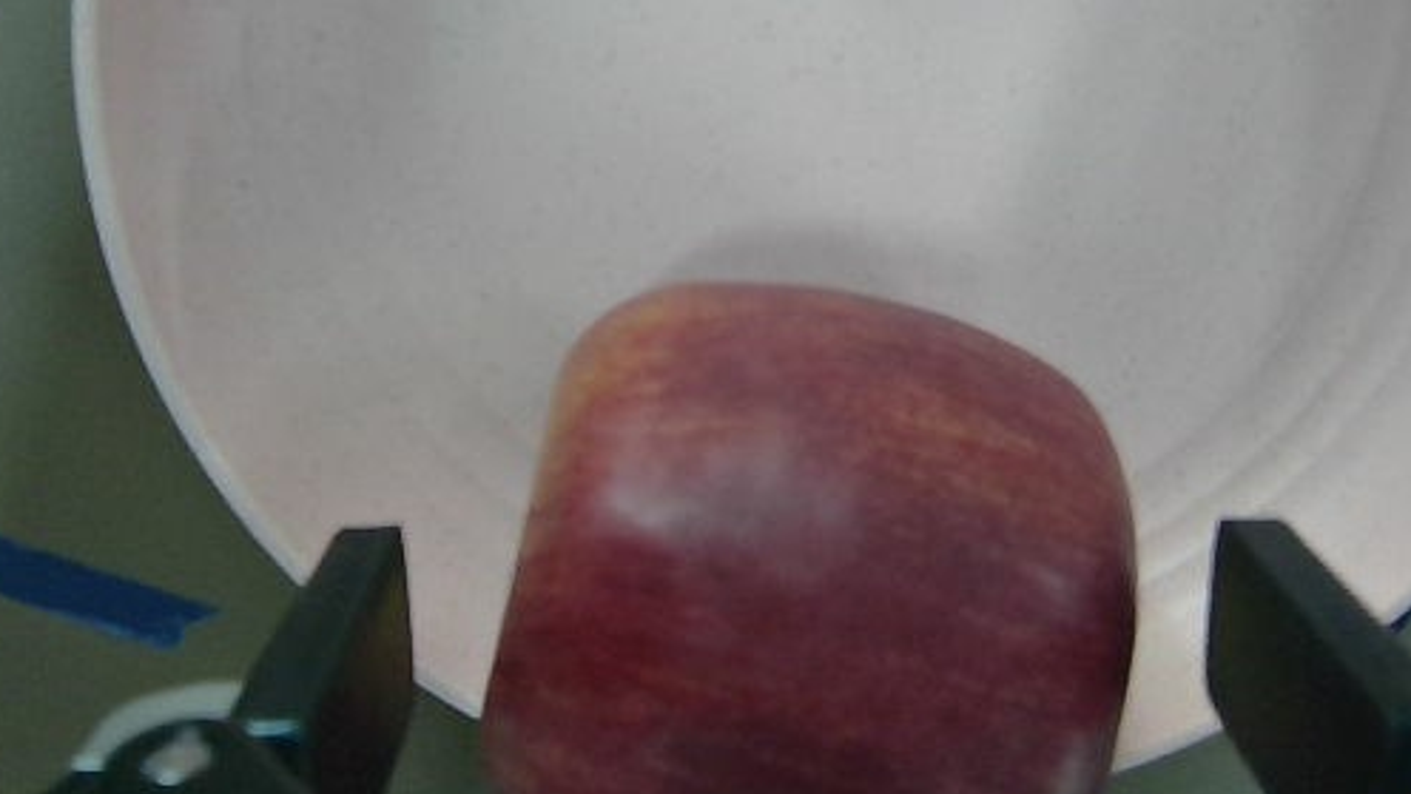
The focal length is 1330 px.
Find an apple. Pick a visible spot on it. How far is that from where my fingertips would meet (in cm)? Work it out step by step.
Where the fingertips would meet: pixel (804, 565), depth ≈ 15.9 cm
Apple: pixel (815, 590), depth ≈ 13.0 cm
Forward = object depth - fingertip depth = 13.0 - 15.9 = -2.9 cm
Right of the fingertips ≈ -0.1 cm
Down from the fingertips ≈ -0.5 cm
Straight-line distance = √(forward² + right² + down²) = √((-2.9)² + (-0.1)² + (-0.5)²) = 2.9 cm
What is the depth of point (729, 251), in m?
0.19
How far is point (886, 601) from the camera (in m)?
0.13
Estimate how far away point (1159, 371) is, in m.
0.20
